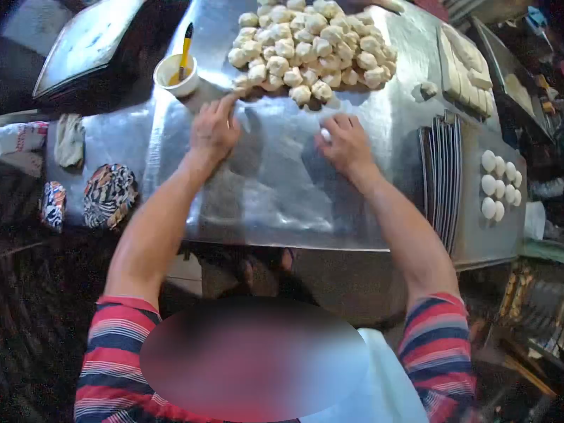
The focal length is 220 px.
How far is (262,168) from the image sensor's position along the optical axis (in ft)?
1.487

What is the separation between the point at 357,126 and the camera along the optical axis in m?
0.395

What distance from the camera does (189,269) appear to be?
1308mm

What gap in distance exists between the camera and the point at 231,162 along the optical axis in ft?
1.473

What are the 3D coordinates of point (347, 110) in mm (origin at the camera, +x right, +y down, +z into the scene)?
(154, -238, 455)

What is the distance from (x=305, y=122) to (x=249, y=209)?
8.83 inches

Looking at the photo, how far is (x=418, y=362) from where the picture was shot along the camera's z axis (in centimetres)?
16.2

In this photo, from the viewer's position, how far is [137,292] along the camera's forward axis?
0.756ft

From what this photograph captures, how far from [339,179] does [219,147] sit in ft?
0.844

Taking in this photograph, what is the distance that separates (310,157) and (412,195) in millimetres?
268

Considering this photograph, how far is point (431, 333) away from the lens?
187 mm

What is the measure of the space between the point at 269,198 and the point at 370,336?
0.330m

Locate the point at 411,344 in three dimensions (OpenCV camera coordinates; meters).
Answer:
(0.165, 0.166, 0.197)

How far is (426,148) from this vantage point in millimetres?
446

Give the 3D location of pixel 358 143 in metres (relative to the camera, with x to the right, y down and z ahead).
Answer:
(0.148, -0.134, 0.389)

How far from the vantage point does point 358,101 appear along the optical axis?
1.515 ft
